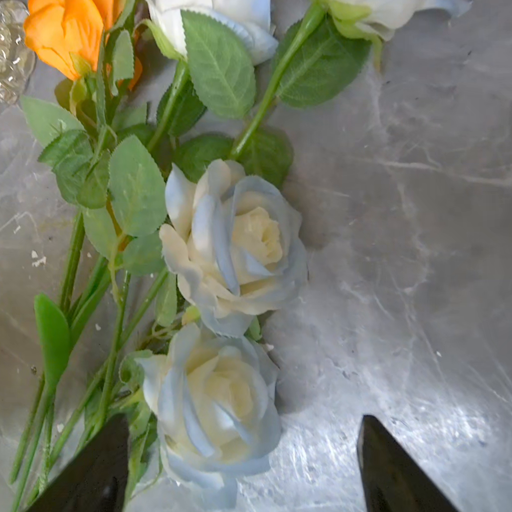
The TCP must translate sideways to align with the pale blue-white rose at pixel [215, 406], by 1 cm left.
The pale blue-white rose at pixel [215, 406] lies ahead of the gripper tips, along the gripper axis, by 4 cm.
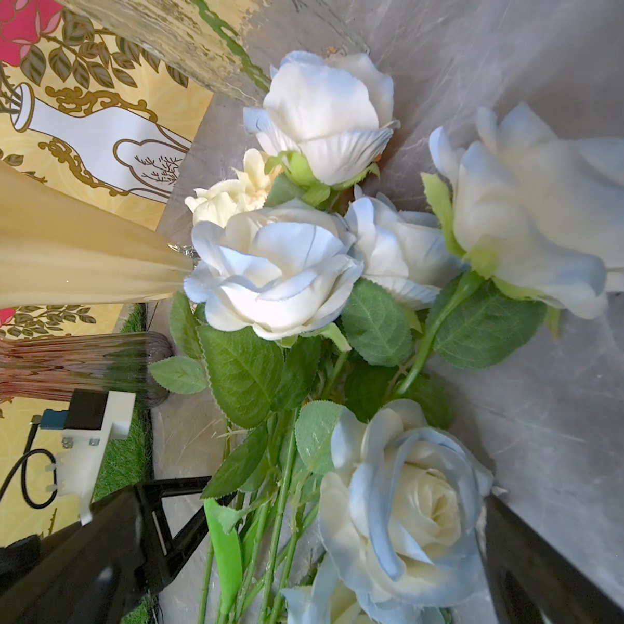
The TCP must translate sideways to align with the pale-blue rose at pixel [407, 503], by 4 cm right.
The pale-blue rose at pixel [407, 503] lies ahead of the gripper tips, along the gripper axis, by 4 cm.
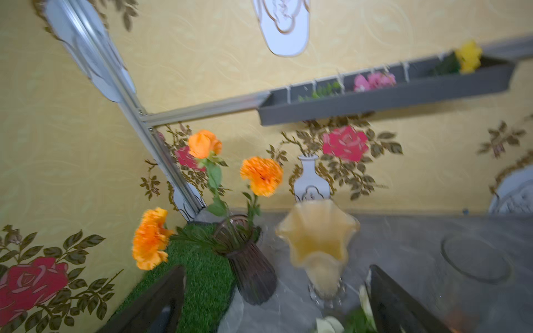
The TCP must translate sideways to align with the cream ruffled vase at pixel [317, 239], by 9 cm right.
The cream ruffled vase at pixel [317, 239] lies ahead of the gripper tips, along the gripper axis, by 23 cm.
